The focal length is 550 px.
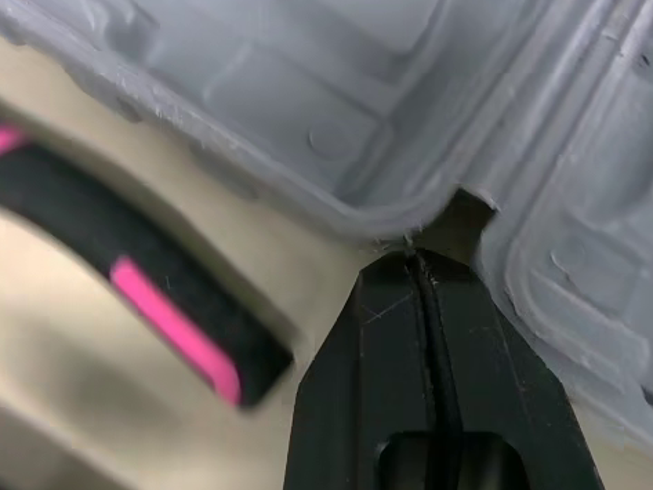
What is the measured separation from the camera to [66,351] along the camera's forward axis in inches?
3.67

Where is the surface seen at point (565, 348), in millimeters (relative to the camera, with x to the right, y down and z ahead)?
(37, 16, 82)

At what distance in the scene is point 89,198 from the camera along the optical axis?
8.9 cm

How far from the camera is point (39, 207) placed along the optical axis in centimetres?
8.6

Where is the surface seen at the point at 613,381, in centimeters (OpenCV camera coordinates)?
(4.5, 2.2, 8.3)

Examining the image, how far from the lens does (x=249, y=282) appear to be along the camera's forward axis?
0.094m

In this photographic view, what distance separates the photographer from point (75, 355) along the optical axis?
0.093 m

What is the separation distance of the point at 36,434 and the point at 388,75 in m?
0.088

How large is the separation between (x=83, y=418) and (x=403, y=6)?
97 mm

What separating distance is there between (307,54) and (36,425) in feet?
0.263

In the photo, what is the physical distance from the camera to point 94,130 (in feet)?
0.312

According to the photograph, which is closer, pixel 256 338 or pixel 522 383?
pixel 522 383

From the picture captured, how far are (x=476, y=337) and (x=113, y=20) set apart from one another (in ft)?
0.265

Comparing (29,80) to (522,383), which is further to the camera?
(29,80)

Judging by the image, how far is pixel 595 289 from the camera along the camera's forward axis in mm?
91

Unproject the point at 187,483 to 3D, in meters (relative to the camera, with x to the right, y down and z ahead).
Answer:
(-0.023, 0.039, 0.090)

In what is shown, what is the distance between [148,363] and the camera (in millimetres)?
94

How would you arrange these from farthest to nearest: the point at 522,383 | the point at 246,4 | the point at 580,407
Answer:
the point at 246,4
the point at 580,407
the point at 522,383

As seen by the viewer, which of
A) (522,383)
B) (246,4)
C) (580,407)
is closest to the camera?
(522,383)

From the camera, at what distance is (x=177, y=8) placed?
0.101 metres

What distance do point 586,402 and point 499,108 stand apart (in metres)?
0.050

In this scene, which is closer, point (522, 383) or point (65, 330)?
point (522, 383)

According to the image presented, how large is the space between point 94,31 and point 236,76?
25 millimetres
